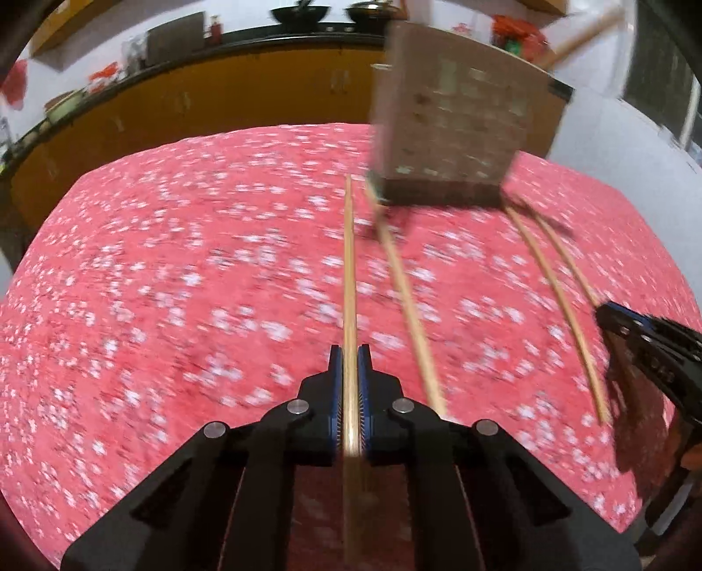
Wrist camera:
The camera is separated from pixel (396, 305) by 0.151 metres.
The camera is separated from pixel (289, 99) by 1.029 metres.
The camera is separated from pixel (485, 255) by 0.182 metres.
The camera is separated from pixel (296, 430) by 0.066 metres.
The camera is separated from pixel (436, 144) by 0.172 metres.
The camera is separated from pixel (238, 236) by 0.176 metres.
